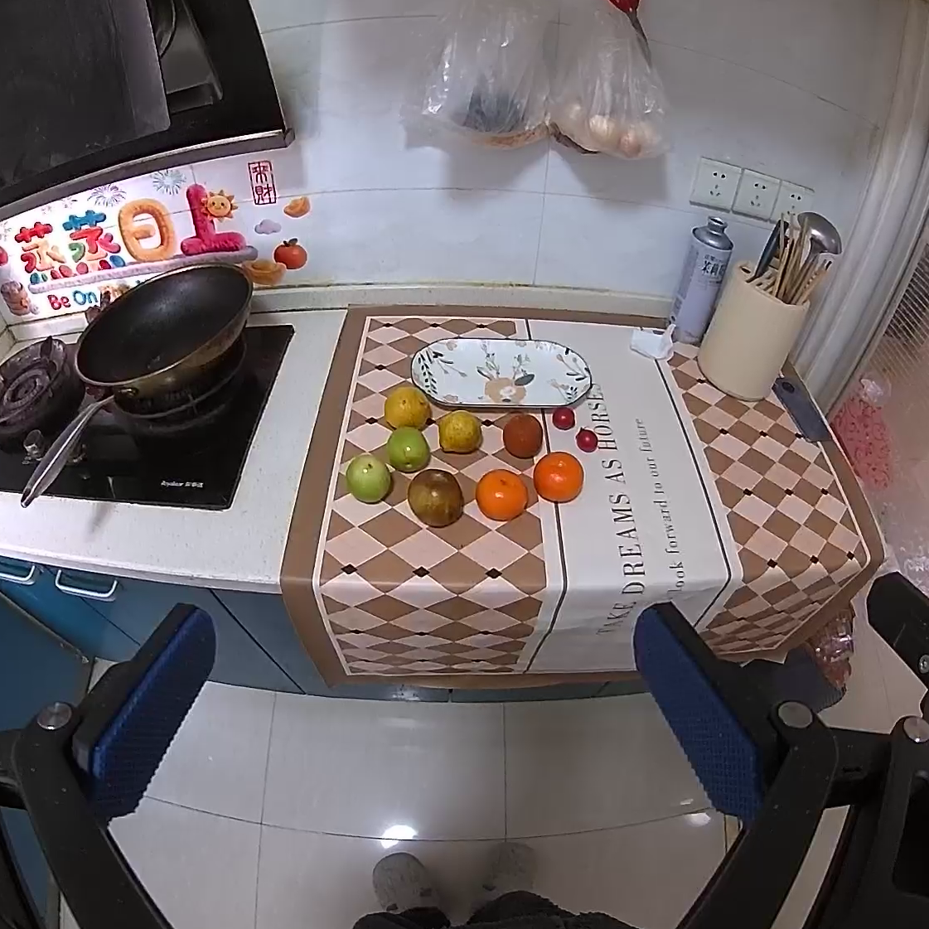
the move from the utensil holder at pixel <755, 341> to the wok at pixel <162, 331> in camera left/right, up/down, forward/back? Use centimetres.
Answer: 98.7 centimetres to the left, 3.2 centimetres up, 10.7 centimetres forward
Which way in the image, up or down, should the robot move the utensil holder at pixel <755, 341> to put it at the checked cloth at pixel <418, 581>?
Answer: down
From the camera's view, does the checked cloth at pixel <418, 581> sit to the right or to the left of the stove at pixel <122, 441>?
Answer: right
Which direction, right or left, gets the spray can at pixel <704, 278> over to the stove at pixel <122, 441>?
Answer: left
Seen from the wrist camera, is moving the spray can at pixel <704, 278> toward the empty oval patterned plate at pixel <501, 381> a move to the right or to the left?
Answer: left
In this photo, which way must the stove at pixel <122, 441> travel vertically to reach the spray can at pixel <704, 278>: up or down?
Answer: up
